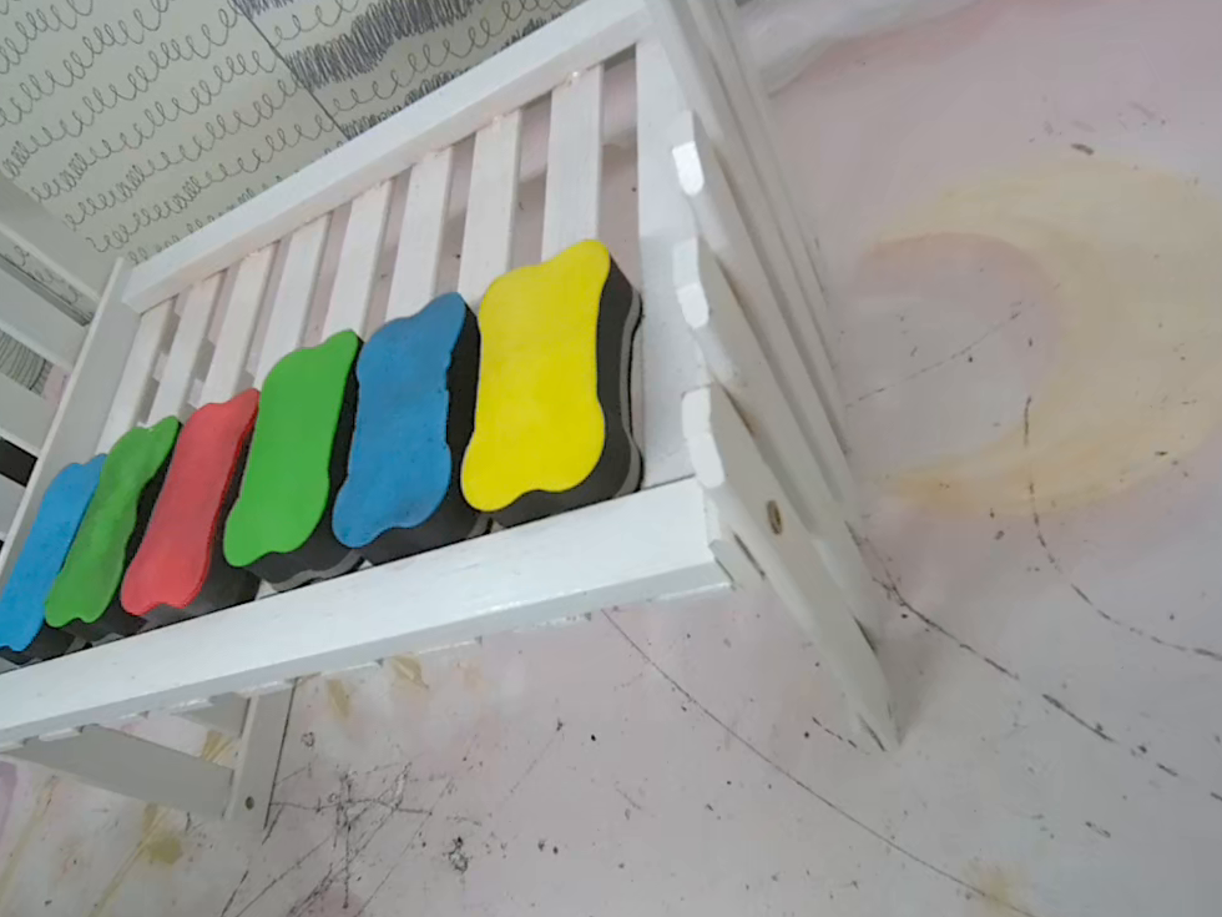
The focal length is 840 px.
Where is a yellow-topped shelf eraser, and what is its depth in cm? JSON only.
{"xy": [551, 454], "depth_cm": 18.8}
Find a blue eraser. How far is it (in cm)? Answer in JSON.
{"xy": [11, 636], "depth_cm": 28.0}
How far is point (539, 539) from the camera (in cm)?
19.0
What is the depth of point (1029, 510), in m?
0.281
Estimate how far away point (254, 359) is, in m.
0.321
